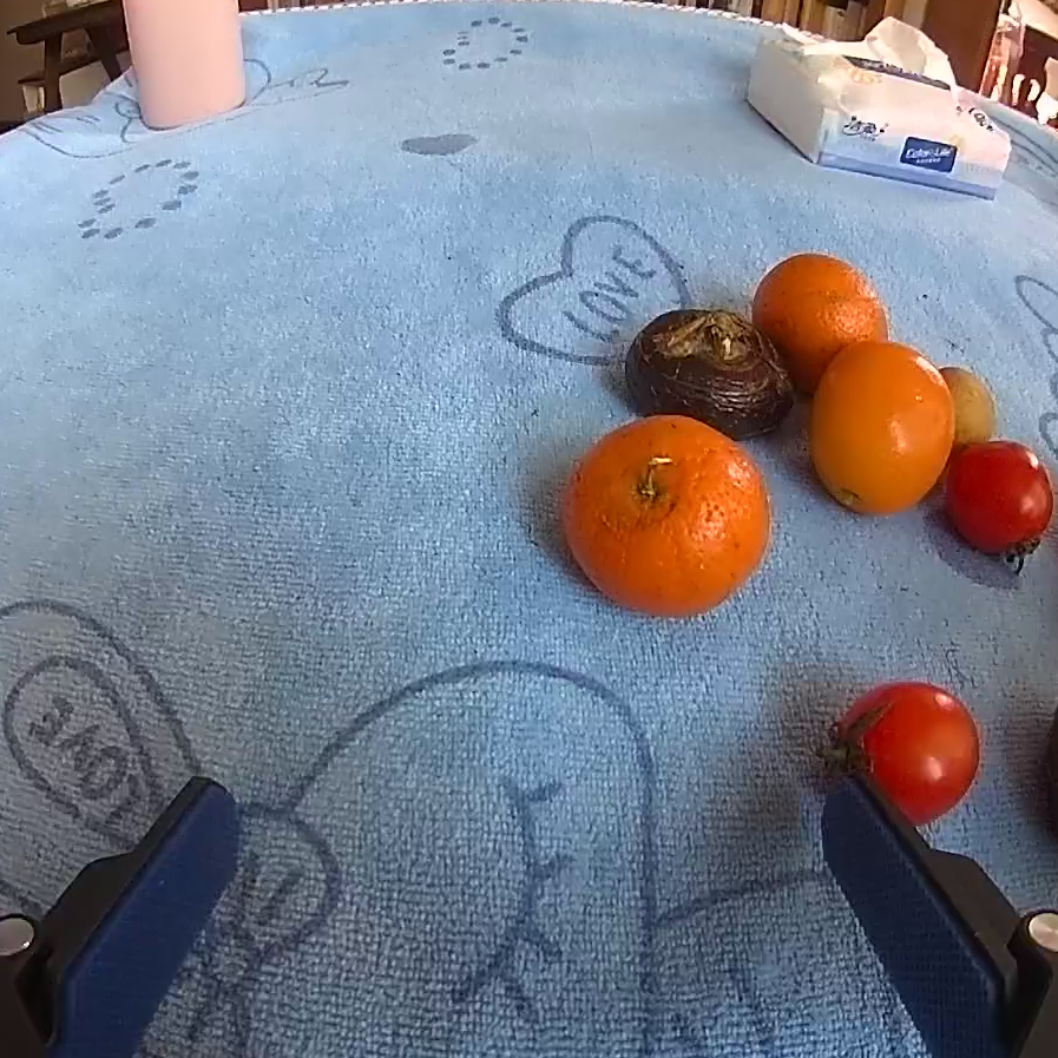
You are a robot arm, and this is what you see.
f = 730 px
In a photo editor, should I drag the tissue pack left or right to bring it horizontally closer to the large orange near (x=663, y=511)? Left
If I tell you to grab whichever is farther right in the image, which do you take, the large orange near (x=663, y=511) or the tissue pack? The tissue pack
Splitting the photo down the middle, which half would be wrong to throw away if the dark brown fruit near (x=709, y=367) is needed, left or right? Right
